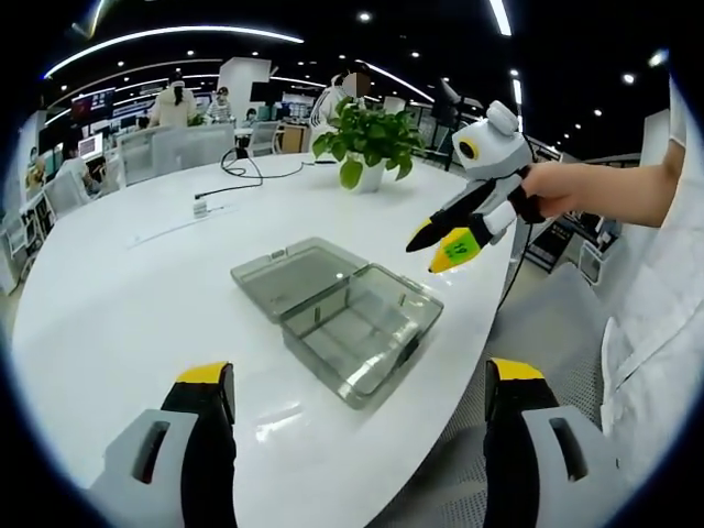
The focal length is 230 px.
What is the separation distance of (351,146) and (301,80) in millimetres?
5729

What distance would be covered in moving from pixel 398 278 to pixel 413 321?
0.062 m

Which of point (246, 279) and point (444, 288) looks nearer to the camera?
point (246, 279)

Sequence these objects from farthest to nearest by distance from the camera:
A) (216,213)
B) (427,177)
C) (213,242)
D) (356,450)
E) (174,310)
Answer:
(427,177) → (216,213) → (213,242) → (174,310) → (356,450)

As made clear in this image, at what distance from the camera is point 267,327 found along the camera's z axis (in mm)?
258

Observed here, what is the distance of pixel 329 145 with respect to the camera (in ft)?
2.124

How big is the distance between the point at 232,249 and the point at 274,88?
4.041m

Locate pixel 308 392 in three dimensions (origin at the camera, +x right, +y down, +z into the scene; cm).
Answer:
(-4.9, 12.8, 20.1)

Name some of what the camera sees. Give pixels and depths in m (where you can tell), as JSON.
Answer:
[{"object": "potted plant", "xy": [369, 136], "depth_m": 0.615}, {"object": "white bench", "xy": [133, 286]}]

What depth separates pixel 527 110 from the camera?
10.574ft

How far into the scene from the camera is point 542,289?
0.910ft

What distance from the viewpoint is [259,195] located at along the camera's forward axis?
0.594 m

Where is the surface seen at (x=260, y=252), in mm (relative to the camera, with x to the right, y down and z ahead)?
(-169, -18, 378)

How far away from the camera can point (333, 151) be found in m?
0.656

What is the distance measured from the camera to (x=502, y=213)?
0.600ft

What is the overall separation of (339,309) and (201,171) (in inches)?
35.66

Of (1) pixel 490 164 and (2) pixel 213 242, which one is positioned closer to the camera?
(1) pixel 490 164

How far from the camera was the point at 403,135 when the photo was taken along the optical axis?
0.622 metres
